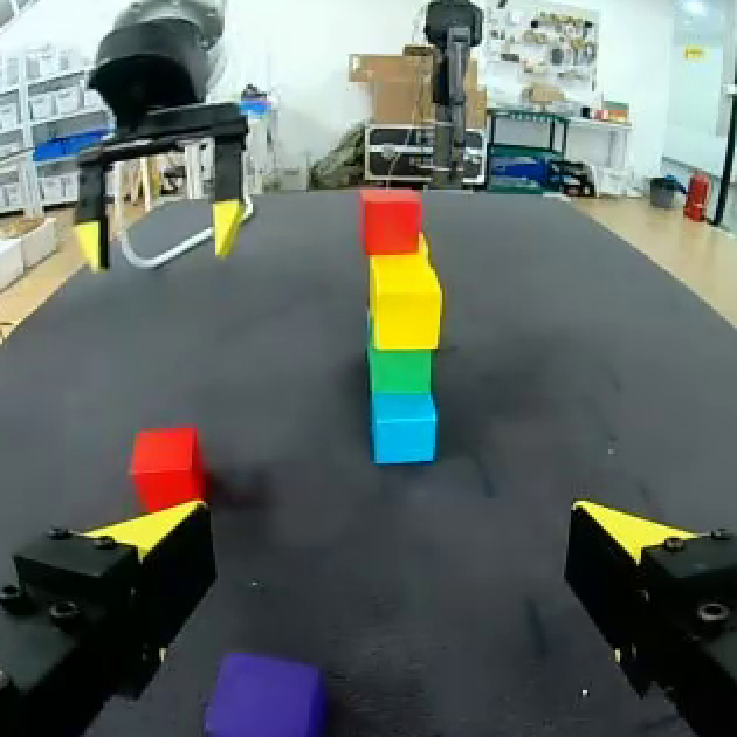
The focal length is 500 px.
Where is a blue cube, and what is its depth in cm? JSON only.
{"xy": [401, 417], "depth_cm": 23.7}
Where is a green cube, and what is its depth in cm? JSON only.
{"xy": [396, 370], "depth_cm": 24.4}
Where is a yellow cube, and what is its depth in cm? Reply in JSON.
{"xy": [405, 300], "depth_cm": 22.1}
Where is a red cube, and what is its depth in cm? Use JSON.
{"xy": [167, 469], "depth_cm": 19.3}
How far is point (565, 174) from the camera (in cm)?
431.6
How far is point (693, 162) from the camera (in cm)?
414.7
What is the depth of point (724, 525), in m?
0.203
